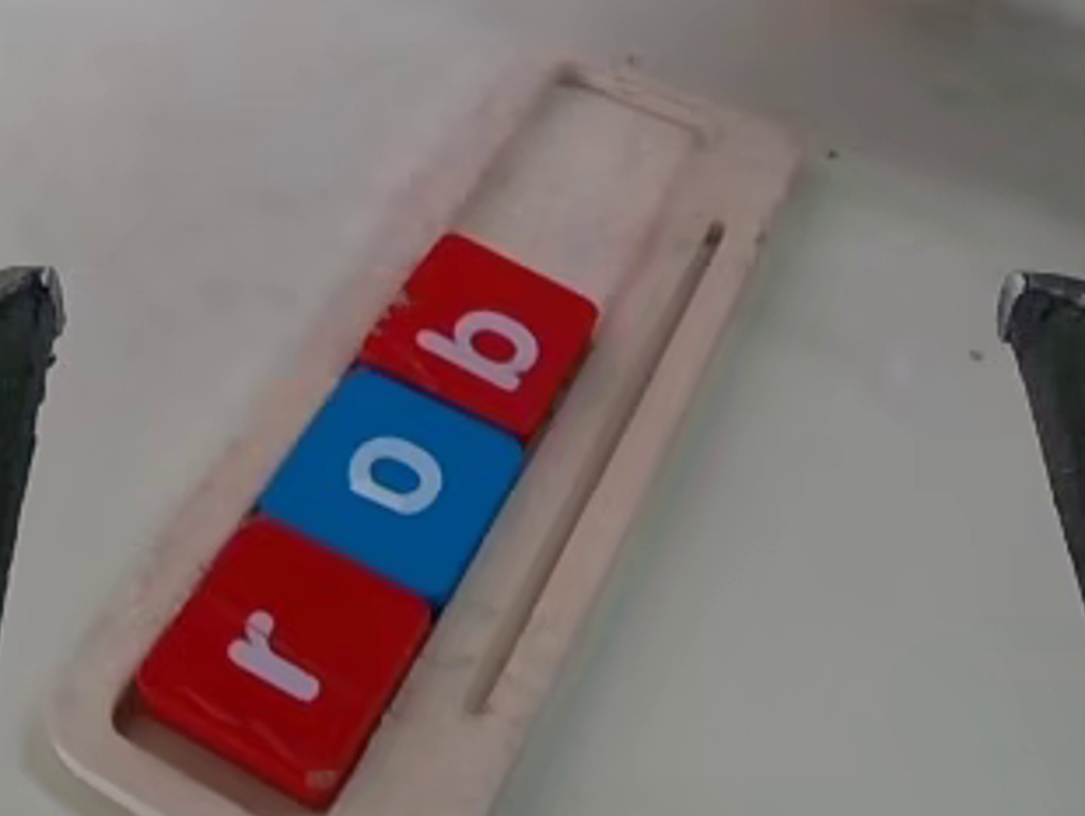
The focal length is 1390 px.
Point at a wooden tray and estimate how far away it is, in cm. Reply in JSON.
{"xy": [631, 190], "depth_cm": 25.7}
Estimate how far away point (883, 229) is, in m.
0.26
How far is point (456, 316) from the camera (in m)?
0.22
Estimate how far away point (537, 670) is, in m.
0.19
